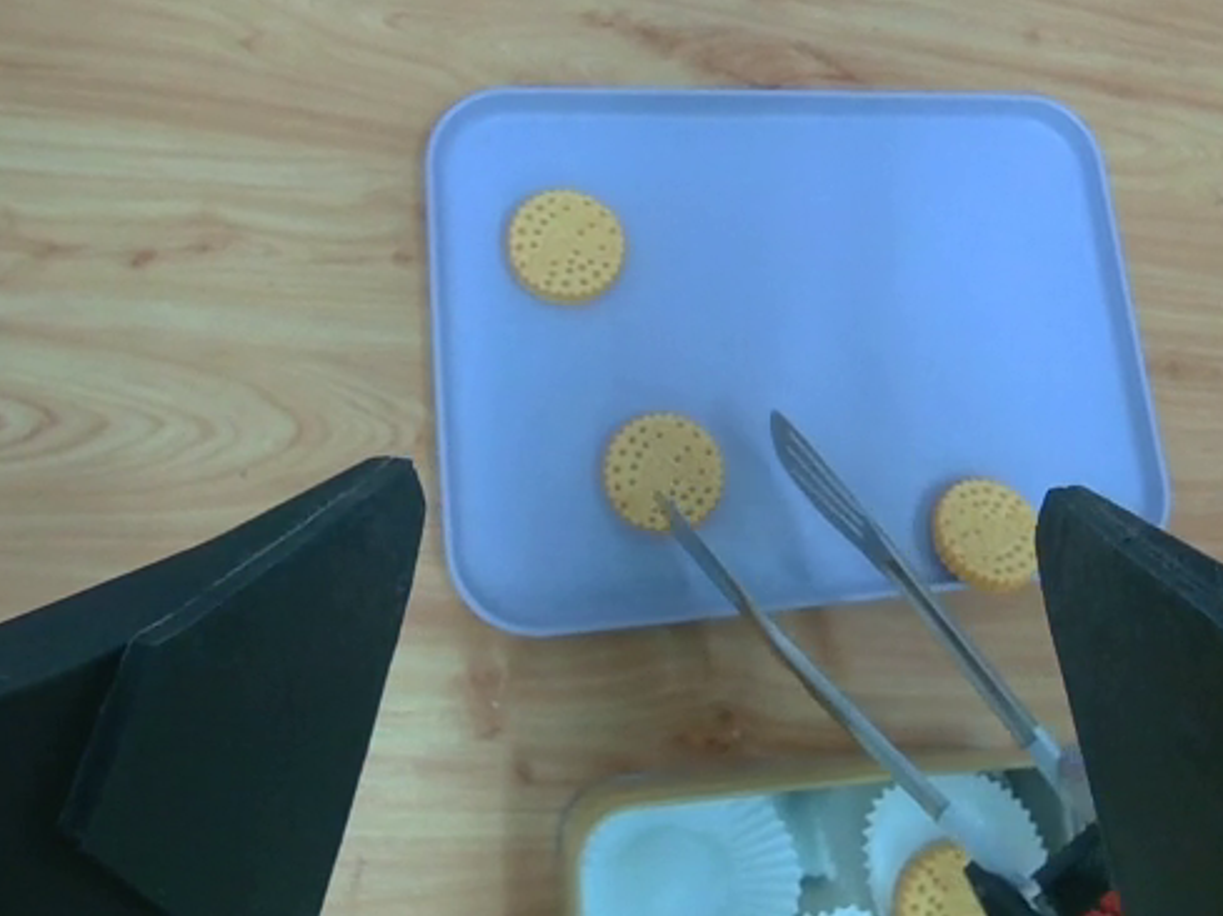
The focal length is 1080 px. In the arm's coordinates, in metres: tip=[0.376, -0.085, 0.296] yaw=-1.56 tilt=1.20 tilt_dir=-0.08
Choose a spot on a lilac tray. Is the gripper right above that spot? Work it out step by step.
Lilac tray: at (876, 286)
Spot straight below the gripper: (562, 632)
Gap right in the image ≈ 0.128 m
Gap up in the image ≈ 0.153 m
Image right, in the arm's axes = (cos(yaw), sin(yaw)) = (cos(-1.56), sin(-1.56)) = (0.011, -1.000)
Image up, in the arm's axes = (-sin(yaw), cos(yaw)) = (1.000, 0.011)
Move = gap right × image right + gap up × image up = 0.128 × (0.011, -1.000) + 0.153 × (1.000, 0.011) = (0.154, -0.126) m
New position = tip + move = (0.376, -0.085) + (0.154, -0.126) = (0.530, -0.211) m
Length of the move = √(0.154² + (-0.126)²) = 0.199 m
Lined up (within 0.02 m)? 0.199 ≥ 0.02, so no
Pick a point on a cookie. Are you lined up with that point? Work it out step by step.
Cookie: at (566, 226)
Spot straight below the gripper: (562, 632)
Gap right in the image ≈ -0.009 m
Gap up in the image ≈ 0.161 m
Image right, in the arm's axes = (cos(yaw), sin(yaw)) = (cos(-1.56), sin(-1.56)) = (0.011, -1.000)
Image up, in the arm's axes = (-sin(yaw), cos(yaw)) = (1.000, 0.011)
Move = gap right × image right + gap up × image up = -0.009 × (0.011, -1.000) + 0.161 × (1.000, 0.011) = (0.161, 0.011) m
New position = tip + move = (0.376, -0.085) + (0.161, 0.011) = (0.537, -0.074) m
Length of the move = √(0.161² + 0.011²) = 0.161 m
Lined up (within 0.02 m)? 0.161 ≥ 0.02, so no
